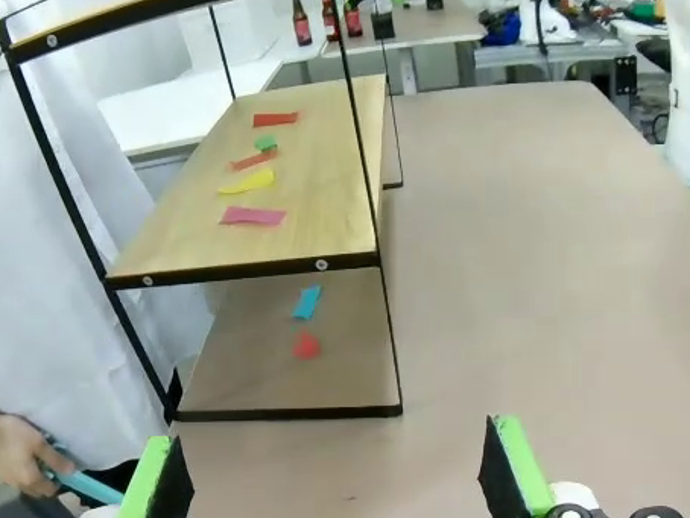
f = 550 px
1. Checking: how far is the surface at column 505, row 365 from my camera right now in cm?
Maybe 46 cm.
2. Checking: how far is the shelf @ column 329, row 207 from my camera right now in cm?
Maybe 40 cm.
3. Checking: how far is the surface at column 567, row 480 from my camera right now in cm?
Maybe 36 cm.
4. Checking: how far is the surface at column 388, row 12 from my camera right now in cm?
Maybe 194 cm.
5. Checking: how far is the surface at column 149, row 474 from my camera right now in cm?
Maybe 11 cm.
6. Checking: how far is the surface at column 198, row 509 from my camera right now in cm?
Maybe 38 cm.
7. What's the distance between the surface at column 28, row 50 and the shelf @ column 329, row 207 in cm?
Approximately 24 cm.
